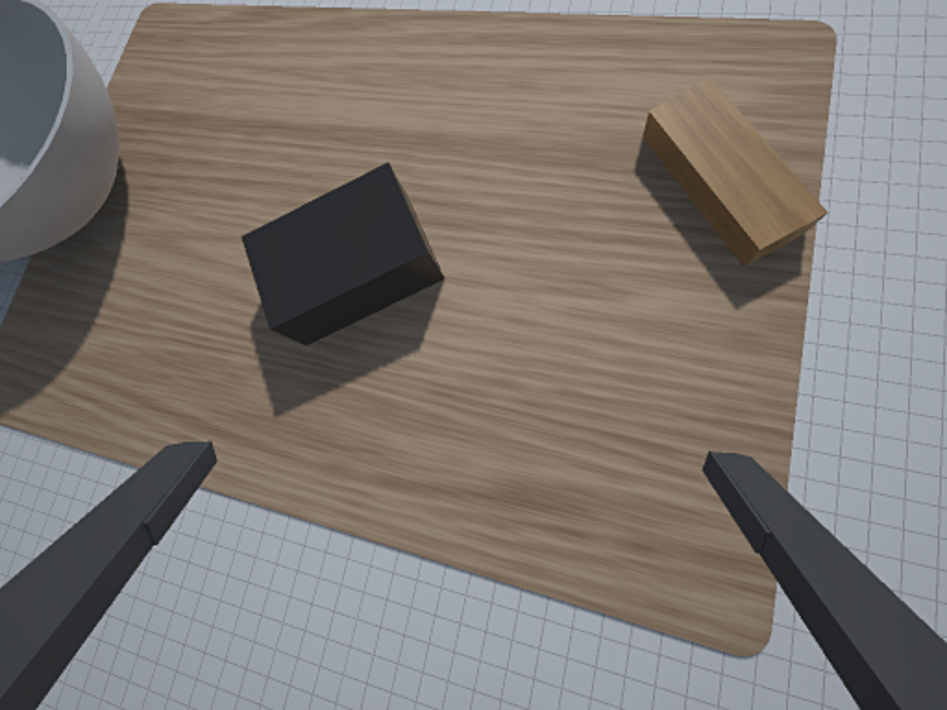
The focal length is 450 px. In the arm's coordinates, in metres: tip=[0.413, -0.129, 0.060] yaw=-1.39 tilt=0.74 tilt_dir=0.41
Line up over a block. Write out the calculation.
Block: pixel (341, 257)
Spot straight below the gripper: (510, 457)
Gap right in the image ≈ -0.066 m
Gap up in the image ≈ 0.078 m
Image right, in the arm's axes = (cos(yaw), sin(yaw)) = (cos(-1.39), sin(-1.39)) = (0.180, -0.984)
Image up, in the arm's axes = (-sin(yaw), cos(yaw)) = (0.984, 0.180)
Move = gap right × image right + gap up × image up = -0.066 × (0.180, -0.984) + 0.078 × (0.984, 0.180) = (0.065, 0.079) m
Goal = tip + move = (0.413, -0.129) + (0.065, 0.079) = (0.478, -0.050) m
Length of the move = √(0.065² + 0.079²) = 0.102 m
Lined up already (within 0.02 m)? 0.102 ≥ 0.02, so no
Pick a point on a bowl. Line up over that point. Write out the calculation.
Bowl: pixel (28, 119)
Spot straight below the gripper: (510, 457)
Gap right in the image ≈ -0.277 m
Gap up in the image ≈ 0.185 m
Image right, in the arm's axes = (cos(yaw), sin(yaw)) = (cos(-1.39), sin(-1.39)) = (0.180, -0.984)
Image up, in the arm's axes = (-sin(yaw), cos(yaw)) = (0.984, 0.180)
Move = gap right × image right + gap up × image up = -0.277 × (0.180, -0.984) + 0.185 × (0.984, 0.180) = (0.132, 0.306) m
Goal = tip + move = (0.413, -0.129) + (0.132, 0.306) = (0.545, 0.177) m
Length of the move = √(0.132² + 0.306²) = 0.333 m
Lined up already (within 0.02 m)? 0.333 ≥ 0.02, so no
